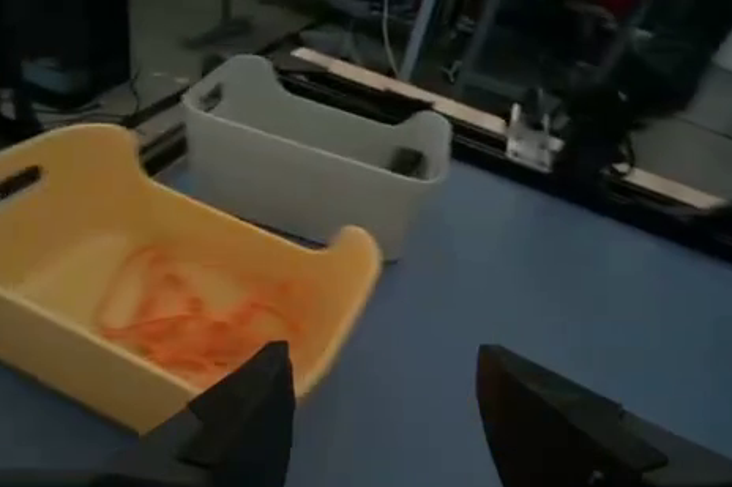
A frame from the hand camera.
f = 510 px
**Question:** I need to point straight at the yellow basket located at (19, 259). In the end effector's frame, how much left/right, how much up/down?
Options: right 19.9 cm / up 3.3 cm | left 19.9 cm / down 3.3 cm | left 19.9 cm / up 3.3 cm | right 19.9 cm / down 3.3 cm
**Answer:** left 19.9 cm / down 3.3 cm

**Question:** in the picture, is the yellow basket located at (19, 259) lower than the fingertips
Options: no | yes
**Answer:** no

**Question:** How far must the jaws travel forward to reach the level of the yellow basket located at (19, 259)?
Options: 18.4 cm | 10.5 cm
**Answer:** 18.4 cm

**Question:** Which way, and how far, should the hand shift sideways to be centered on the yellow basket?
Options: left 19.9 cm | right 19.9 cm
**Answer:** left 19.9 cm

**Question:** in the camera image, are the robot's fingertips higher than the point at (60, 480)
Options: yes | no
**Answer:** yes

